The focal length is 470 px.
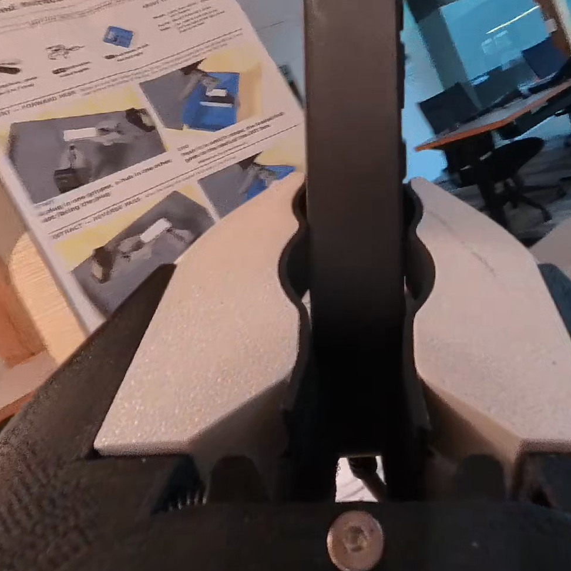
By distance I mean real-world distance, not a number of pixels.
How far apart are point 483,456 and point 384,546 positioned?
17 millimetres

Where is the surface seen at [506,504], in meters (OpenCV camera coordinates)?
(0.025, 0.024, 0.054)

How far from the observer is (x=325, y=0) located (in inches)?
3.62

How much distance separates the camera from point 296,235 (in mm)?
101

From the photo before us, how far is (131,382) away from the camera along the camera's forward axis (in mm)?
78

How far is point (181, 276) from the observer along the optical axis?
0.315ft

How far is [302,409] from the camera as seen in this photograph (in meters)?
0.076

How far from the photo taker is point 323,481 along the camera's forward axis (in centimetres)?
10.8

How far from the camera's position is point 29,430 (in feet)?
0.245

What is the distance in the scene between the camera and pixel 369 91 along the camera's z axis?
94 mm

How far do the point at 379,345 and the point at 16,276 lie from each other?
41.3cm

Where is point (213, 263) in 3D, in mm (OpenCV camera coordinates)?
(-13, -5, 97)

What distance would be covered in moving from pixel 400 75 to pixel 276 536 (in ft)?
0.278

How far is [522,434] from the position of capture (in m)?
0.063

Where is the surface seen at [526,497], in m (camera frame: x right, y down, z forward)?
(0.033, 0.028, 0.064)
